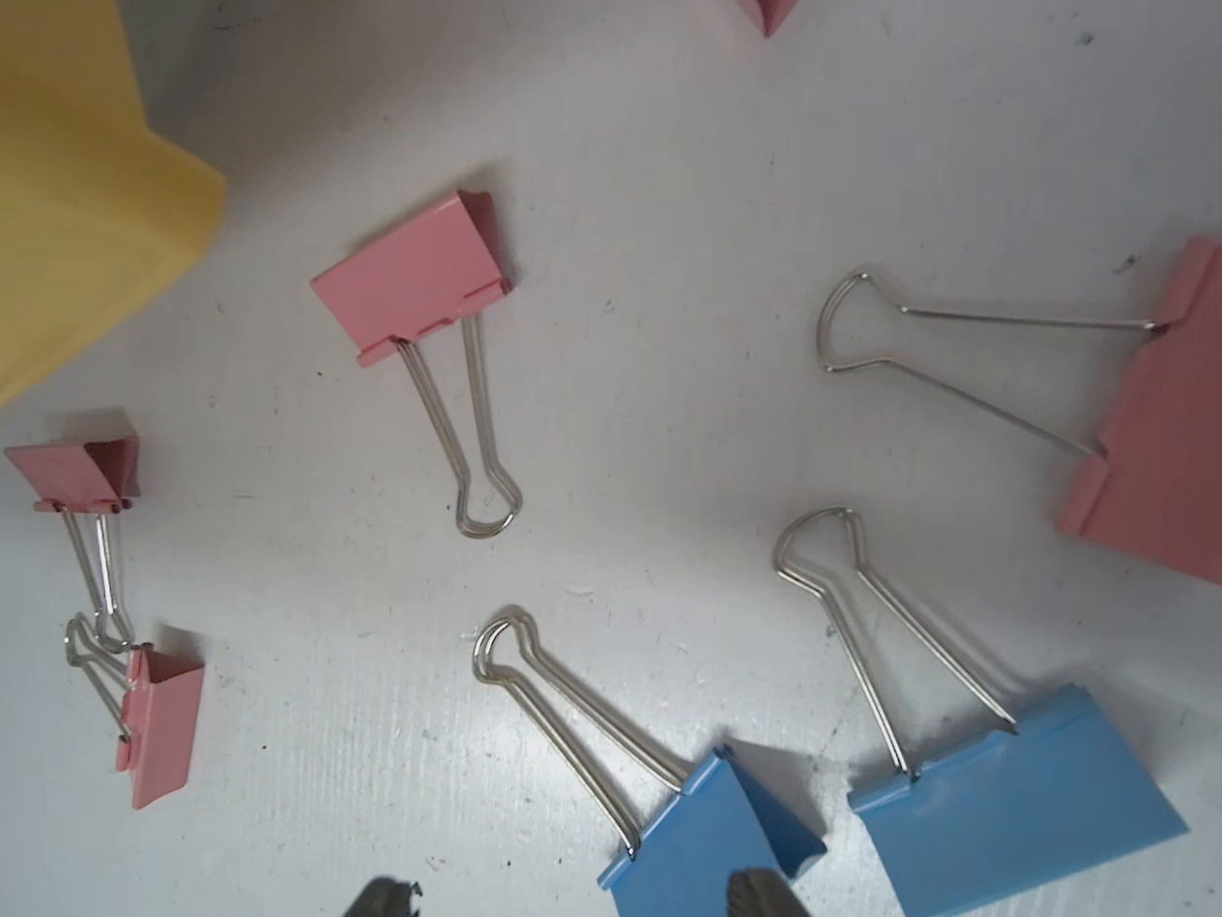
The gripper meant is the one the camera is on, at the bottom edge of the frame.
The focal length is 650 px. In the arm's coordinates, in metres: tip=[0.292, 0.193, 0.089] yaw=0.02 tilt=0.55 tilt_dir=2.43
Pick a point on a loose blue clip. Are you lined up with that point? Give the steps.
Loose blue clip: pixel (689, 854)
Where the gripper would land: (665, 712)
Error right in the image: about 0.008 m
Error up in the image: about -0.029 m
Image right, in the arm's axes = (cos(yaw), sin(yaw)) = (cos(0.02), sin(0.02)) = (1.000, 0.020)
Image up, in the arm's axes = (-sin(yaw), cos(yaw)) = (-0.020, 1.000)
Move = error right * image right + error up * image up = 0.008 * (1.000, 0.020) + (-0.029) * (-0.020, 1.000) = (0.009, -0.029) m
Goal = tip + move = (0.292, 0.193) + (0.009, -0.029) = (0.301, 0.164) m
Length of the move = sqrt(0.009^2 + (-0.029)^2) = 0.030 m
Lined up (within 0.02 m)? 0.030 >= 0.02, so no
